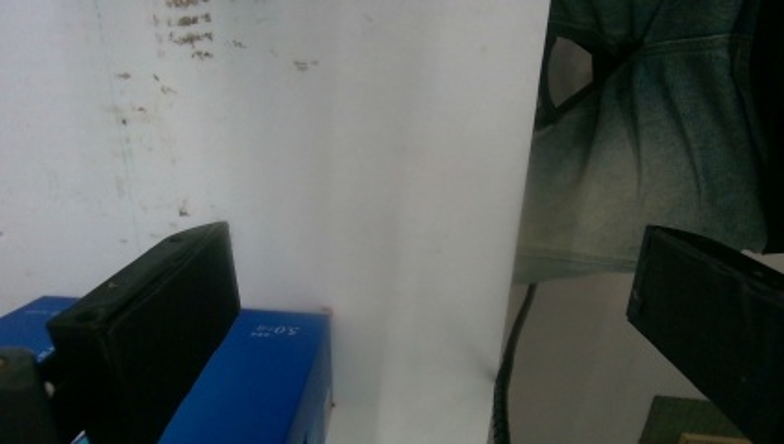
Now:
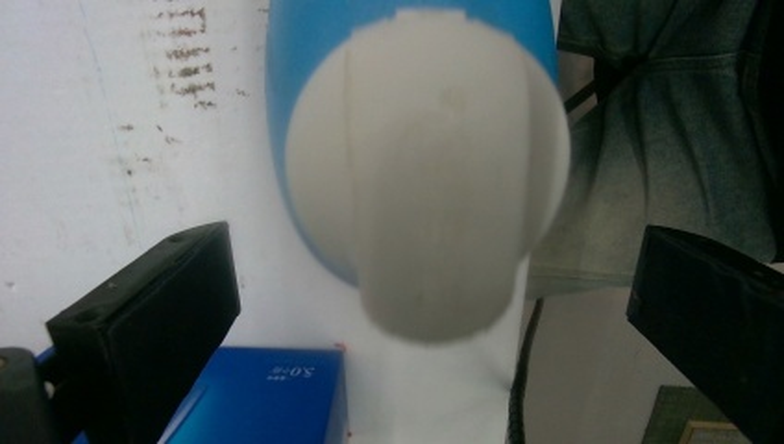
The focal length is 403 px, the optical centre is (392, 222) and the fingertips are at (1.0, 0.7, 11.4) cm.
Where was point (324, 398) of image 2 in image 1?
[304, 363]
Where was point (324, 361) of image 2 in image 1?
[309, 323]
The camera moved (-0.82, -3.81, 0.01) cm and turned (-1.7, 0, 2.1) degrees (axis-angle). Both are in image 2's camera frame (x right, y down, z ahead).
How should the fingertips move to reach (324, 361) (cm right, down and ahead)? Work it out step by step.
Match in image 1: (309, 323)
Lens distortion: small
With the camera's turn undone = (309, 323) rotated by (1.7, 0, -2.1) degrees = (313, 313)
Disparity in y = 313 - 361 = -48 px
Pixels from centre = 313 - 222 = 91 px
Depth = (focal length · move down - pixels from centre · move ahead) / disparity = (403 · (-3.81) - 91 · 0.01) / (-48) = (-1535.43 - 0.91) / (-48) = -1536.34 / (-48) = 32.0 cm
Right of the camera = (x - centre x) · depth / focal length = (324 - 392) · 32.0 / 403 = -5.4 cm
Down from the camera = (y - centre y) · depth / focal length = (361 - 222) · 32.0 / 403 = 11.0 cm
From the fingertips = (right, down, depth) - fingertips = (-5.4, 11.0, 32.0) - (1.0, 0.7, 11.4) = (-6.4, 10.3, 20.6) cm
If I closed now, would that point be between the fingertips? no
